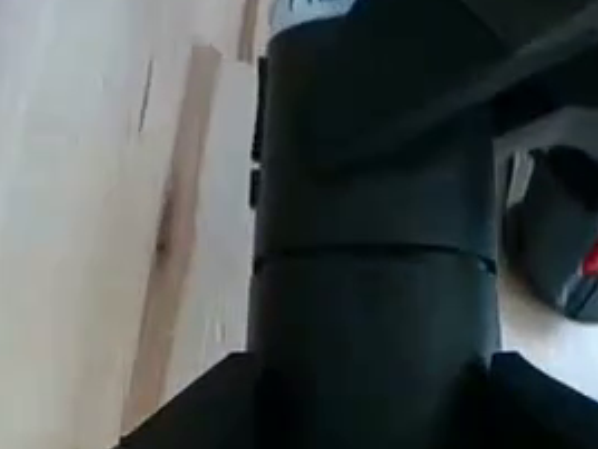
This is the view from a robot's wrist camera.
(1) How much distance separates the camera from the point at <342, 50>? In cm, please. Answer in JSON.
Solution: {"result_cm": 11.3}
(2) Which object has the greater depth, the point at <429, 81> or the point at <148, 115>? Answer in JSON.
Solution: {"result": "point at <148, 115>"}
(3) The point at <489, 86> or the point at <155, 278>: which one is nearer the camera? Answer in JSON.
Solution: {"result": "point at <489, 86>"}
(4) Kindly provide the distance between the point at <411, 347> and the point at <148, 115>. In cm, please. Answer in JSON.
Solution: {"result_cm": 12.1}
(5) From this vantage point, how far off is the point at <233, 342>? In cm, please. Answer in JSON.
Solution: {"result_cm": 18.6}
